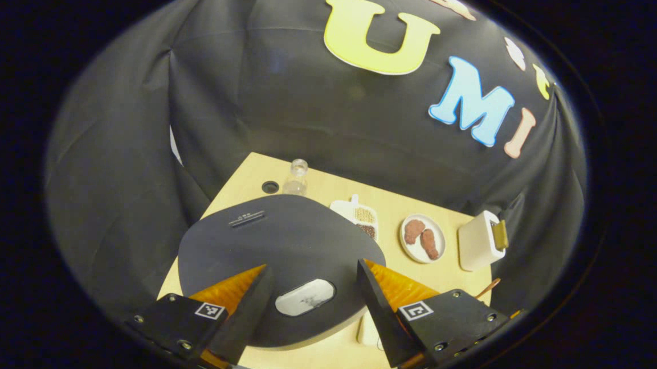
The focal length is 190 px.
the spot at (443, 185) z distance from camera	750 mm.
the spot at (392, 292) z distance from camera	91 mm.
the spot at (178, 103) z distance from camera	458 mm.
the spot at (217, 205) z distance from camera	482 mm.
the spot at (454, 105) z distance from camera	464 mm.
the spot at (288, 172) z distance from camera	664 mm.
